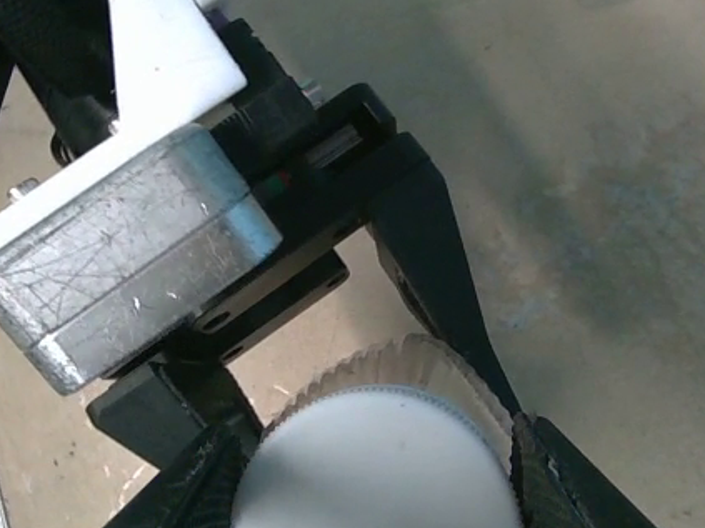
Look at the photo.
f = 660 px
Estimate the distance from the camera to the white cap at (377, 503). Answer in a sentence. I'd say 7.9 cm.
Quick sanity check: the point at (434, 219) more than 40 cm out from the camera? no
Work out how far the point at (104, 315) is from the camera's viewpoint. Answer in a sentence. The depth is 9.6 cm.
What is the depth value of the point at (175, 97)? Tell me briefly. Depth: 10.2 cm.
What's the distance to the point at (180, 512) from the camera position? Tell me briefly. Looks like 6.8 cm.
Which one is closer to the lens, the point at (35, 139) or the point at (232, 165), in this image? Answer in a sentence. The point at (232, 165) is in front.
How far away does the point at (394, 435) sit from the point where this was shot? Tell me briefly. 8.2 cm, roughly.
